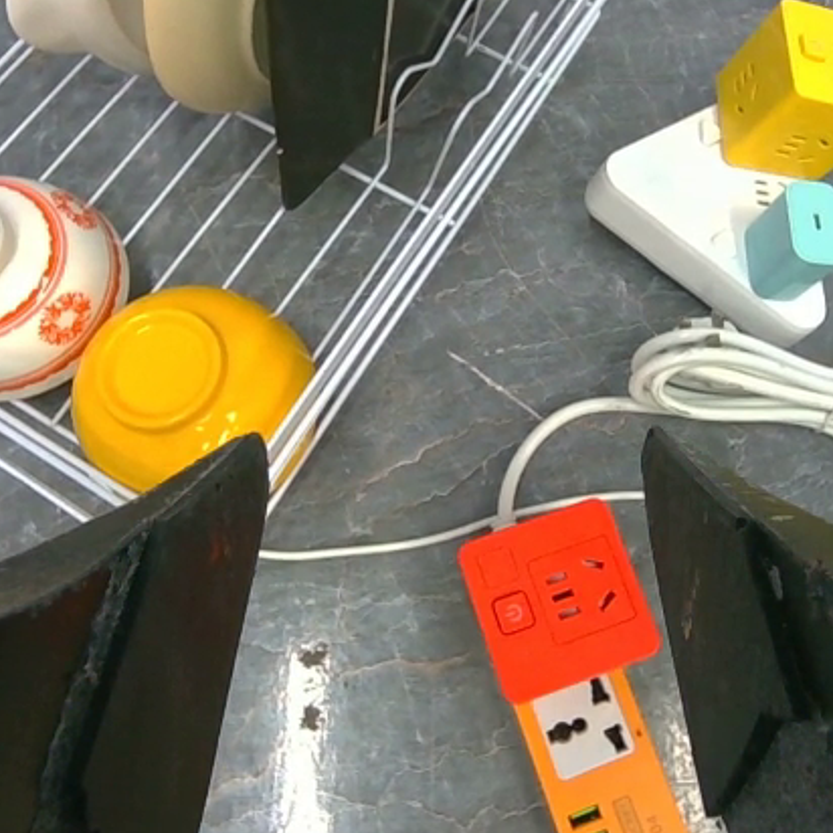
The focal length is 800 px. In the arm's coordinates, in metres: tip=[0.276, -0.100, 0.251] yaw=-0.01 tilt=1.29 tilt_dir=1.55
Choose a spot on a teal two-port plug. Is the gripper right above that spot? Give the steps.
Teal two-port plug: pixel (797, 243)
Where the gripper would land: (444, 600)
Error right in the picture ≈ 0.155 m
Error up in the picture ≈ 0.143 m
Picture right, in the arm's axes = (cos(yaw), sin(yaw)) = (cos(-0.01), sin(-0.01)) = (1.000, -0.010)
Picture up, in the arm's axes = (-sin(yaw), cos(yaw)) = (0.010, 1.000)
Move = error right × picture right + error up × picture up = 0.155 × (1.000, -0.010) + 0.143 × (0.010, 1.000) = (0.156, 0.141) m
Goal = tip + move = (0.276, -0.100) + (0.156, 0.141) = (0.432, 0.041) m
Distance to move = √(0.156² + 0.141²) = 0.210 m
Lined up (within 0.02 m)? 0.210 ≥ 0.02, so no
